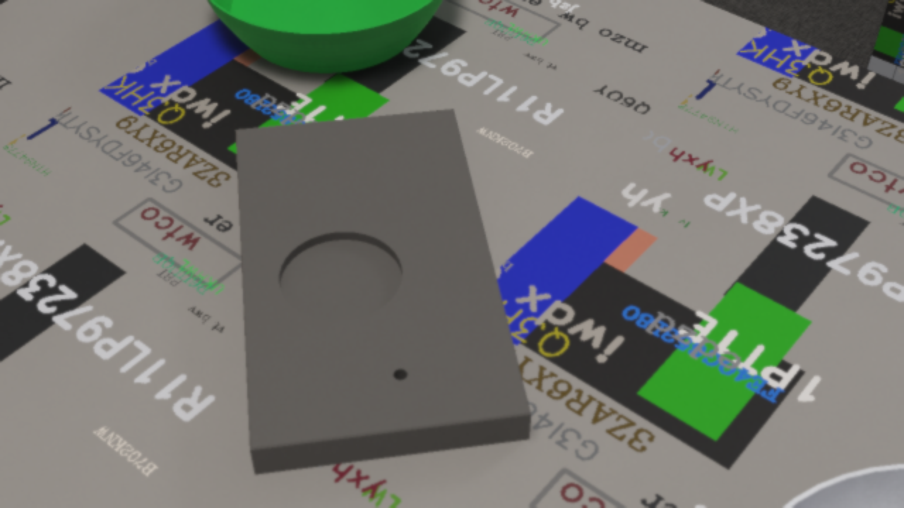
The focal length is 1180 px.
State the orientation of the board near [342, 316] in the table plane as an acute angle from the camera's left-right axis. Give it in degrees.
81°
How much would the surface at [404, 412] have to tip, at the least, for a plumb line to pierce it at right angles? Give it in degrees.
0°
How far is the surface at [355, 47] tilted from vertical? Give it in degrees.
25°
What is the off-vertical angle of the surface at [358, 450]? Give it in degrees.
0°
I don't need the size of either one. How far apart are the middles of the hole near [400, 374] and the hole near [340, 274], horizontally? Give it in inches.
1.7 in
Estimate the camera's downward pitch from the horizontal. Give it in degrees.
45°
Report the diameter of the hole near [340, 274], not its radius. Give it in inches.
1.5 in
